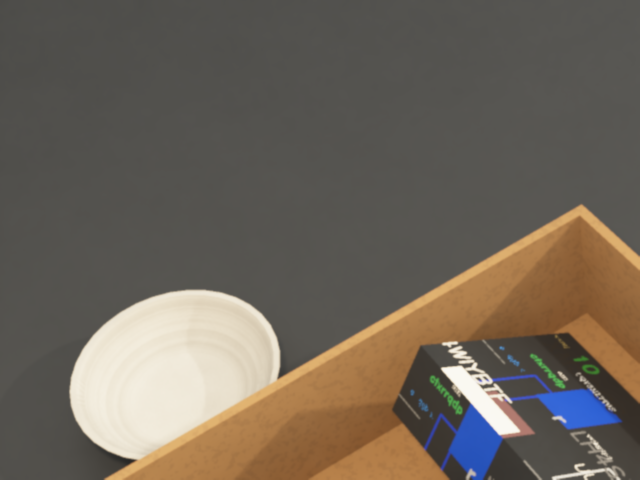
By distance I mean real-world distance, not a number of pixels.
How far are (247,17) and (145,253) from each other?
20.4cm

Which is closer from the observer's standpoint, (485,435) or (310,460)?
(485,435)

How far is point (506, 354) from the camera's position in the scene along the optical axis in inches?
28.26

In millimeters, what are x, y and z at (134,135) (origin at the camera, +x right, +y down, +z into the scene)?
(-112, -63, 956)

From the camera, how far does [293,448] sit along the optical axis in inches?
29.14

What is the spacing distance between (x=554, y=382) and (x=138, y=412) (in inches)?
8.65

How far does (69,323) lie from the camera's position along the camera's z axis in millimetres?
861

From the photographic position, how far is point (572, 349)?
74.2cm

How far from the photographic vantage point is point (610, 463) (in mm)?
670

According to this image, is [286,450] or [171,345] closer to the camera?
[286,450]

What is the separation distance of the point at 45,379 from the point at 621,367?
0.298 metres

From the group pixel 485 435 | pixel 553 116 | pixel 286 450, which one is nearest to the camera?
pixel 485 435

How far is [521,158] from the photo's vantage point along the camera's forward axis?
34.94 inches

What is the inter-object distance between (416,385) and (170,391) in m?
0.161

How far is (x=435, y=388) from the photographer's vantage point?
69.3 cm

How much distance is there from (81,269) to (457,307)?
9.67 inches

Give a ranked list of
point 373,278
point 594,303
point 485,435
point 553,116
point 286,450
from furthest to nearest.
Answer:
1. point 553,116
2. point 373,278
3. point 594,303
4. point 286,450
5. point 485,435

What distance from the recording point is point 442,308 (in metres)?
0.736

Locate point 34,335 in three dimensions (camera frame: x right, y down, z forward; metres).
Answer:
(-0.155, 0.052, 0.859)

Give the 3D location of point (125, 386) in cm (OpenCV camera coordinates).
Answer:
(-10.0, 7.5, 81.6)

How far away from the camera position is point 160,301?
828 mm

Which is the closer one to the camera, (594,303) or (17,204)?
(594,303)

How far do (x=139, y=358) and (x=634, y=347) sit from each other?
253 mm
